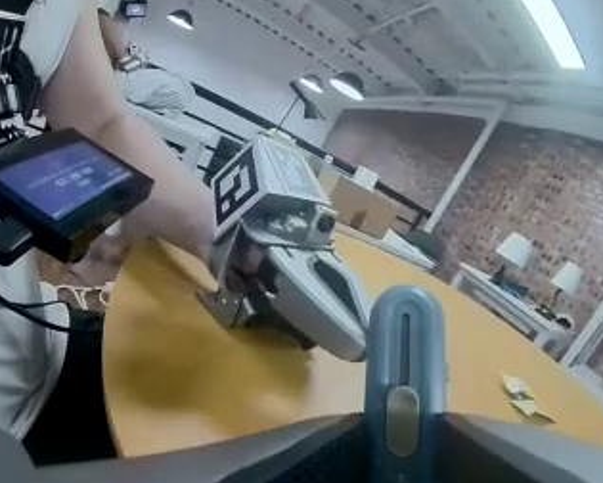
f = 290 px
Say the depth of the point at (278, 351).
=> around 0.27 m
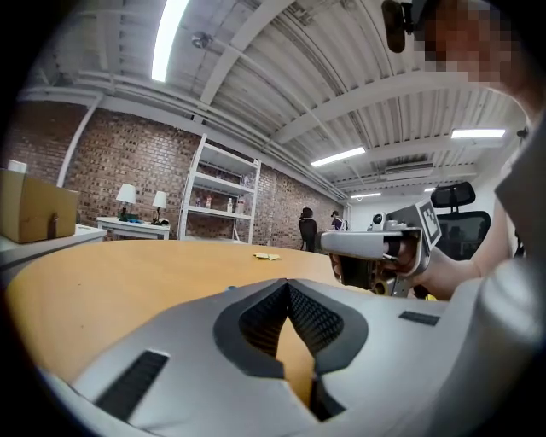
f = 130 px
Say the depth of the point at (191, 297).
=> around 0.16 m
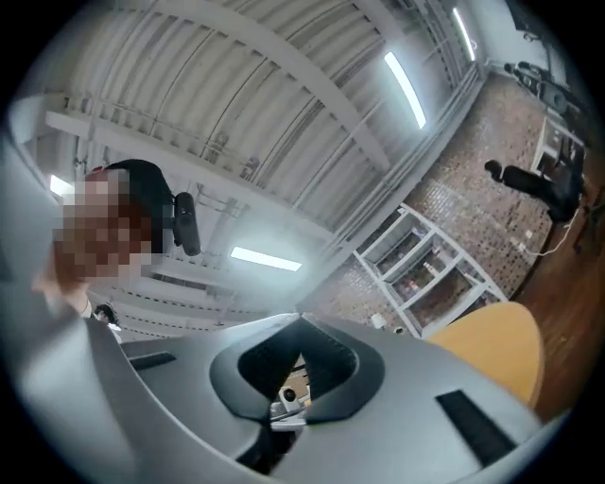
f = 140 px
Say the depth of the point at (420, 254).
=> around 1.59 m
